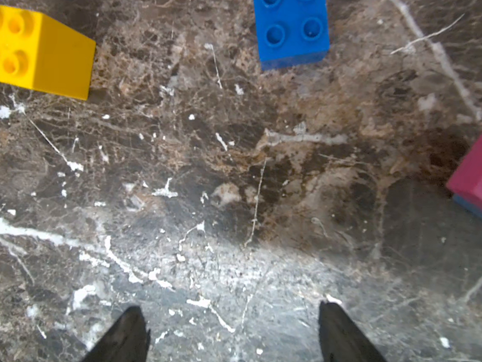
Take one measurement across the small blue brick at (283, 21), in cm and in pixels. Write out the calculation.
Physical size ≈ 3.2 cm
Edges: (256, 25), (327, 17)
Size in the image = √((327 − 256)² + (25 − 17)²) = 71 px
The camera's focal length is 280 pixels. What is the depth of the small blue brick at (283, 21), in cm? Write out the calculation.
Depth = focal length × physical size / size in the image = 280 × 3.2 / 71 = 12.6 cm
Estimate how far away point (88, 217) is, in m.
0.170
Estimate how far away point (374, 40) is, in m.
0.141
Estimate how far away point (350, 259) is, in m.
0.149
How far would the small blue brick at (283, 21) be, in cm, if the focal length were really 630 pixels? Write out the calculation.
Depth = focal length × physical size / size in the image = 630 × 3.2 / 71 = 28.4 cm
